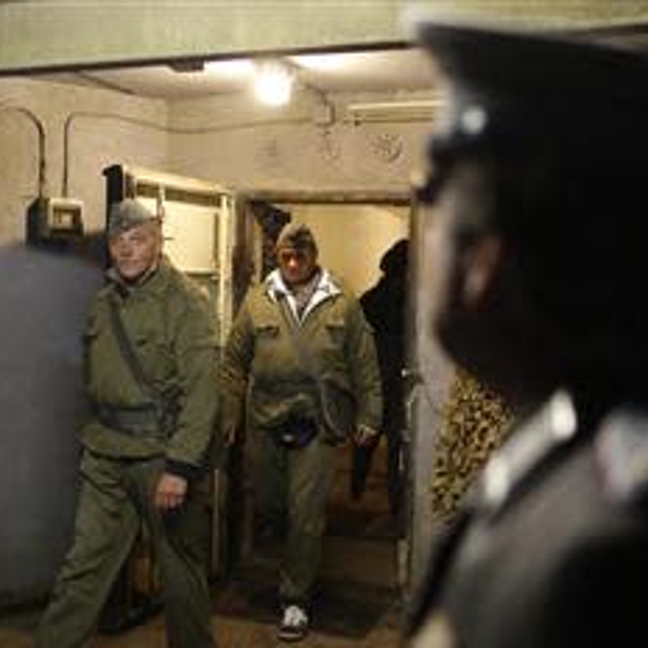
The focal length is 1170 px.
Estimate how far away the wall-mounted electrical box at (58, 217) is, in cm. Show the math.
Edge pixels: (26, 221), (83, 221)
Real size ≈ 27.5 cm
Apparent size = 83 - 26 = 57 px
Depth = focal length × real size / apparent size = 1170 × 27.5 / 57 = 564.5 cm
